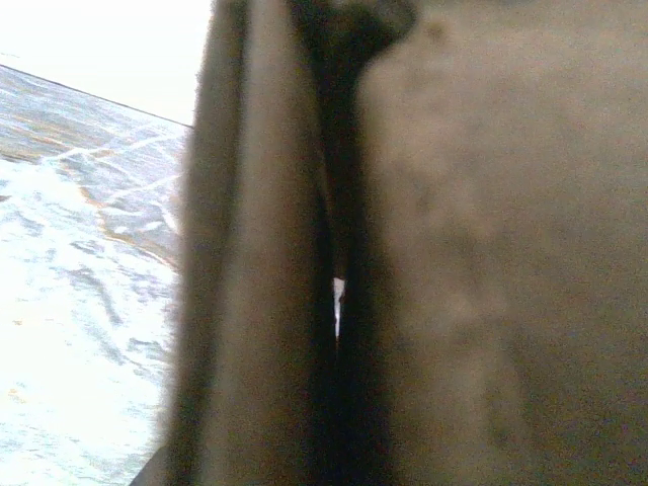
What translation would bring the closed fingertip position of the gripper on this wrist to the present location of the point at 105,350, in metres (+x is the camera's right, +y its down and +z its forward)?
(-0.152, 0.038, 0.174)

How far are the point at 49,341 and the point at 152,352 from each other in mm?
64

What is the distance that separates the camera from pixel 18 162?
0.971ft

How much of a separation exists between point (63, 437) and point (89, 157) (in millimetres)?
207

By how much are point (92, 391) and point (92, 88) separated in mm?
248

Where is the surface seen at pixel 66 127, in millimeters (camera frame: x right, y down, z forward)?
(-215, -95, 322)

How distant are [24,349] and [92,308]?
4.4cm

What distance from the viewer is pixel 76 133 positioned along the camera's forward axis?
323 millimetres

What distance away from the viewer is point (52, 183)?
0.980ft

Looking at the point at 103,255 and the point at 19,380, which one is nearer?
the point at 19,380

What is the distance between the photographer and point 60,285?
27.3 cm

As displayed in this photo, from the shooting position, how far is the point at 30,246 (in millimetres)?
276

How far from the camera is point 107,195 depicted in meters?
0.311

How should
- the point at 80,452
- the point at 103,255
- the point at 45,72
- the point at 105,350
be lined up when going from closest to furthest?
the point at 80,452, the point at 105,350, the point at 103,255, the point at 45,72

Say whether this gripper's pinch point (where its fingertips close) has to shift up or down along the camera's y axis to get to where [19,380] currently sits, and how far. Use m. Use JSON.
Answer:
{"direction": "down", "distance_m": 0.049}

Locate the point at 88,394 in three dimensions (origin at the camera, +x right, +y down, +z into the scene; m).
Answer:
(-0.155, 0.097, 0.253)

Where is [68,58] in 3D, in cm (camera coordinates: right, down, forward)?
(-20.7, -14.8, 31.3)

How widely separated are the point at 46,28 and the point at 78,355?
0.241m

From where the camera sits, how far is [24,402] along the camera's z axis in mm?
239

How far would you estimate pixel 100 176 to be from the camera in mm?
315

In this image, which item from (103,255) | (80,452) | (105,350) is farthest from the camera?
(103,255)

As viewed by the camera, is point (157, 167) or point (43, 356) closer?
point (43, 356)

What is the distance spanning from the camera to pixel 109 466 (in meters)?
0.242

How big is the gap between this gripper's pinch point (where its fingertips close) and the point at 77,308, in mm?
250

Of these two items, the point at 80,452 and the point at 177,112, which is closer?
the point at 80,452

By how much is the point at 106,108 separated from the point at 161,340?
210mm
